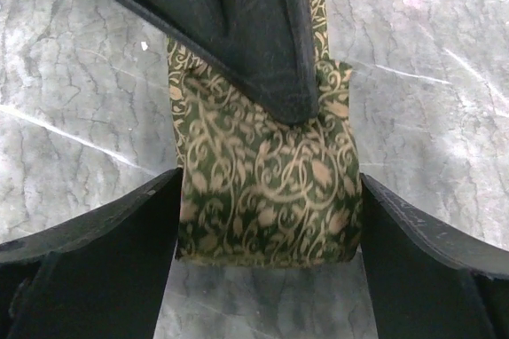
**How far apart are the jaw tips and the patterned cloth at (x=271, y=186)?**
Roughly 0.032 m

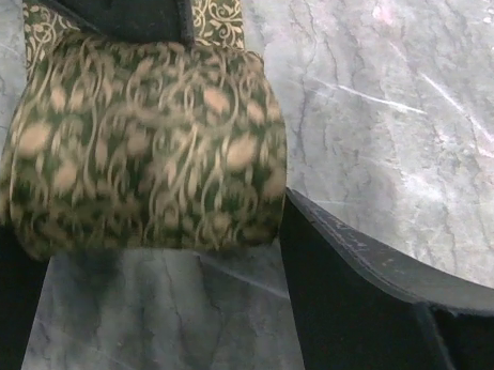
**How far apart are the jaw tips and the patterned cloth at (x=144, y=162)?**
Roughly 0.045 m

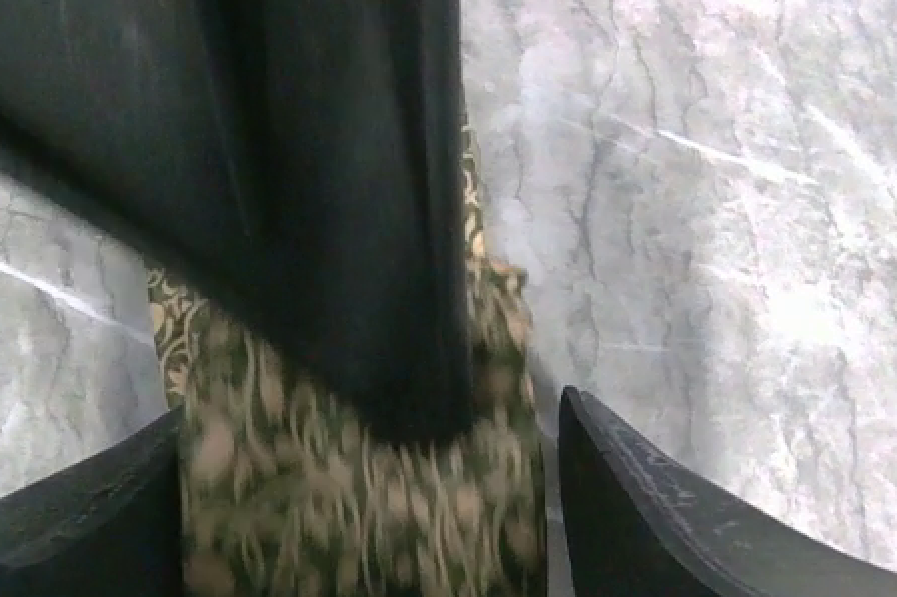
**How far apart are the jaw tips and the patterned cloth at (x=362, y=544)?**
Roughly 0.037 m

